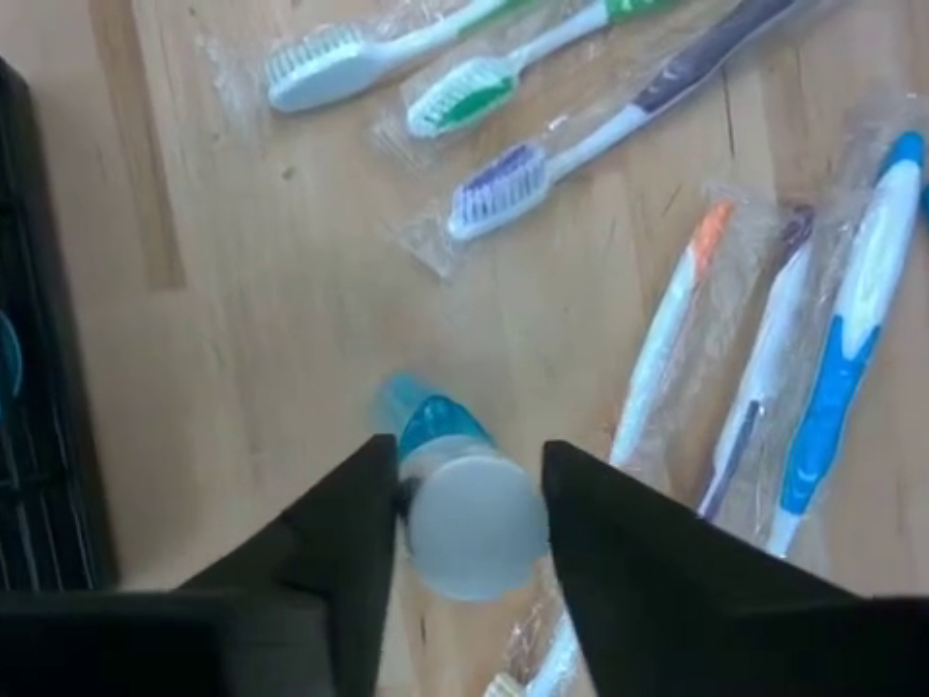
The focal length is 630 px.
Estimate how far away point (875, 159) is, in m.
0.189
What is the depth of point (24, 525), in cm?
16.9
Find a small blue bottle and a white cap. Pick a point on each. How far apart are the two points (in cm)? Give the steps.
Small blue bottle: pixel (471, 500), depth ~ 9.3 cm
White cap: pixel (479, 539), depth ~ 9.3 cm
Offset in the image plane ~ 0.6 cm
Depth offset = 9.3 - 9.3 = 0.0 cm
Distance = sqrt(offset in the image plane**2 + depth offset**2) = sqrt(0.6**2 + 0.0**2) = 0.6 cm
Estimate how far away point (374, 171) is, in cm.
17.9
